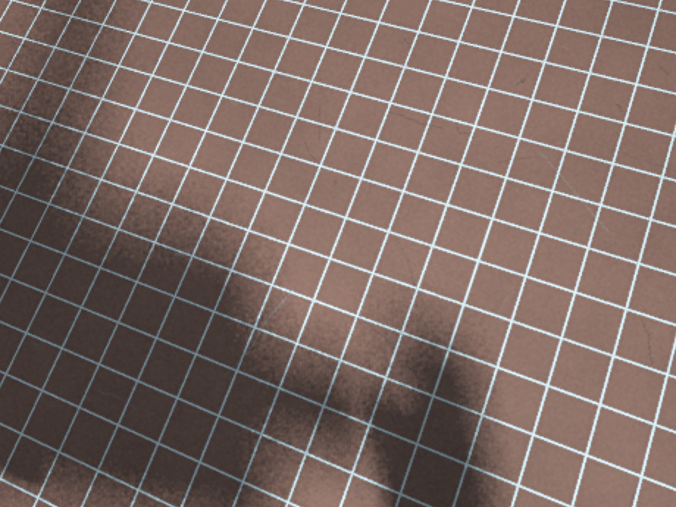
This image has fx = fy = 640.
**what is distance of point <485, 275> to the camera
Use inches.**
Its depth is about 5.6 inches.

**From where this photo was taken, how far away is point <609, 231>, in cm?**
Roughly 14.2 centimeters from the viewpoint.

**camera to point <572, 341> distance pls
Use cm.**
I'd say 13.6 centimeters.

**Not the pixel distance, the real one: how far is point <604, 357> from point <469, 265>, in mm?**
Estimated: 32 millimeters.

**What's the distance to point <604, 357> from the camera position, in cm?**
Depth: 13.5 centimeters.

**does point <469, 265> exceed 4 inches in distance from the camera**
Yes.

